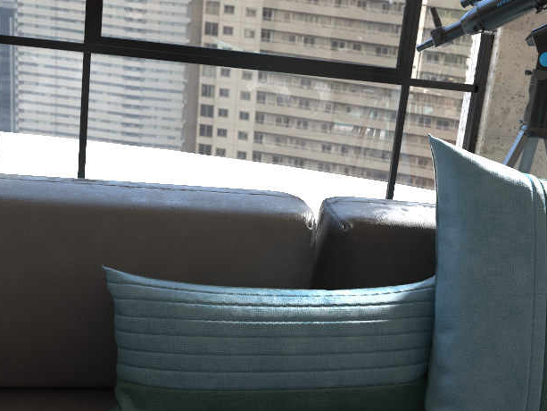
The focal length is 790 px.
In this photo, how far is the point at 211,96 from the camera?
9.30ft

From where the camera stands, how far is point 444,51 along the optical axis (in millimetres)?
2952

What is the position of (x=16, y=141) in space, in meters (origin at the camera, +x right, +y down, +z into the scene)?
(-0.87, -0.22, 2.75)

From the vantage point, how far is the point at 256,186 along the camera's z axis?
295 centimetres

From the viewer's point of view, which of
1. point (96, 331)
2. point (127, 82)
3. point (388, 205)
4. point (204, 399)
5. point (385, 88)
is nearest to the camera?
point (204, 399)

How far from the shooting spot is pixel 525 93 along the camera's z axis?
2.98 meters

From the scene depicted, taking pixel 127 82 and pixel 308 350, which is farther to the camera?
pixel 127 82

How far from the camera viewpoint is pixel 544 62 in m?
2.30

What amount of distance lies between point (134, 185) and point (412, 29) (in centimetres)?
180

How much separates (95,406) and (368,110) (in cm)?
193

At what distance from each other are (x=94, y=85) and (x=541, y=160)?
171 cm

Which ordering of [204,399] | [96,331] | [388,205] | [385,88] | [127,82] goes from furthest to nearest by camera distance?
[385,88]
[127,82]
[388,205]
[96,331]
[204,399]

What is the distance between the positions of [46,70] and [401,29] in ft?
4.14

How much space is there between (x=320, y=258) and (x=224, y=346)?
1.08ft

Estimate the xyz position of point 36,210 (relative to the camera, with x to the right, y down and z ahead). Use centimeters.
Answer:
(-37, 1, 125)

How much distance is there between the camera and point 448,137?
9.98 feet

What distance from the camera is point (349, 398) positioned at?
120cm

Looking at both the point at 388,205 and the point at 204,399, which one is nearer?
the point at 204,399

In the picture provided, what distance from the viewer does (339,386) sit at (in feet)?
3.92

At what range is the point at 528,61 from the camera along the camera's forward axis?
2947 mm

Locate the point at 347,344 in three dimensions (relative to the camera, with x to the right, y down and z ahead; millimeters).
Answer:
(113, 212, 1202)

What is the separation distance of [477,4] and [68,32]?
4.41 feet

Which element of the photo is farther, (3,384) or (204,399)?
(3,384)
